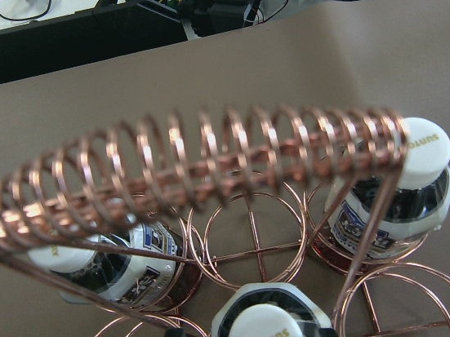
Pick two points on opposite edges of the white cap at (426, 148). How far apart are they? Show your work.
Physical span: about 3.1 cm
Endpoints: (422, 187), (429, 120)
Span in pixels = sqrt((429 - 422)^2 + (187 - 120)^2) = 67 px
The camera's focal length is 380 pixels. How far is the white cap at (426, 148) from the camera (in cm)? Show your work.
Depth = focal length * physical span / span in pixels = 380 * 3.1 / 67 = 17.6 cm
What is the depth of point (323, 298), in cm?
34.8
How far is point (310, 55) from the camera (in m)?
0.470
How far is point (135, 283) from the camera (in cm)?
22.1
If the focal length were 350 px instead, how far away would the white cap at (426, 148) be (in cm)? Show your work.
Depth = focal length * physical span / span in pixels = 350 * 3.1 / 67 = 16.2 cm
